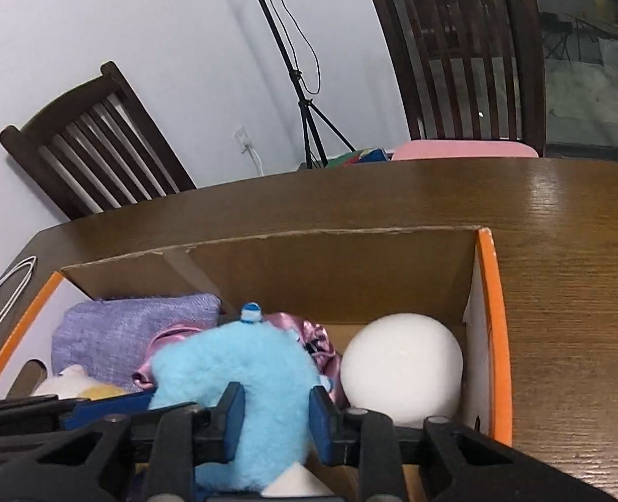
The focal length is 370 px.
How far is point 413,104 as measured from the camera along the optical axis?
2.964 ft

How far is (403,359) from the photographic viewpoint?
0.162 metres

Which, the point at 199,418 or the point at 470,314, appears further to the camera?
the point at 470,314

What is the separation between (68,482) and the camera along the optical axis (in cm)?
4.7

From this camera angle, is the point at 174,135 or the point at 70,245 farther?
the point at 174,135

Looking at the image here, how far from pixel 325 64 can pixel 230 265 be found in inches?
60.54

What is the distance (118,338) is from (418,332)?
0.639 ft

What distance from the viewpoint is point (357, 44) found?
1.419 meters

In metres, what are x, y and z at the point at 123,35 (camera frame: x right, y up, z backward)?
(-0.522, 0.672, -0.884)

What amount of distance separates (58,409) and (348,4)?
1.623 meters

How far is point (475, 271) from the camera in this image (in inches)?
6.38

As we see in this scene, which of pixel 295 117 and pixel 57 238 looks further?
pixel 295 117

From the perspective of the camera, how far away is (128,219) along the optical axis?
1.572ft

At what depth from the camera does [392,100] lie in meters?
1.562

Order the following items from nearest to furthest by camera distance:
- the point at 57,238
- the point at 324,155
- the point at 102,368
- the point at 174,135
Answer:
the point at 102,368 < the point at 57,238 < the point at 174,135 < the point at 324,155

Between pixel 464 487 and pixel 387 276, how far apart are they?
137 millimetres

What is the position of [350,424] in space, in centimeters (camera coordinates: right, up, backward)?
(1.2, -4.8, -9.7)

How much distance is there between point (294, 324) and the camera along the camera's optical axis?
0.605 ft

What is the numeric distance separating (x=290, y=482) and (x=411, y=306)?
4.36 inches

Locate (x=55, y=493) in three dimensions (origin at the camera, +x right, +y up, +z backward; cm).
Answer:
(-4.3, -3.9, -4.2)

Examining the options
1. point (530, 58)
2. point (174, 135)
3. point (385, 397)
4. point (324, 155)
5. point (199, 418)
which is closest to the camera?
point (199, 418)

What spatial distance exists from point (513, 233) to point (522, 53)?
77.1 cm

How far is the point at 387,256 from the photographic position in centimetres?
18.1
